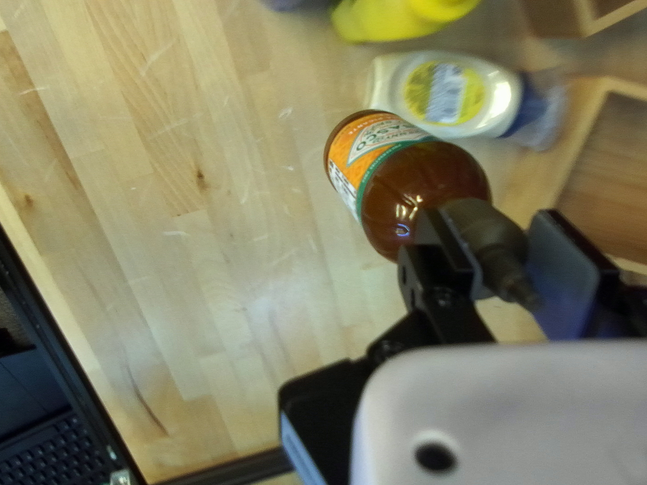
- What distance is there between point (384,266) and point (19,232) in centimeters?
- Around 30.7 cm.
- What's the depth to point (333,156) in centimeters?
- Its depth is about 25.5 cm.
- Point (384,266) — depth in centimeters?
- That's 43.2 cm.
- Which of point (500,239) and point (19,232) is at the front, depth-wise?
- Closer: point (500,239)
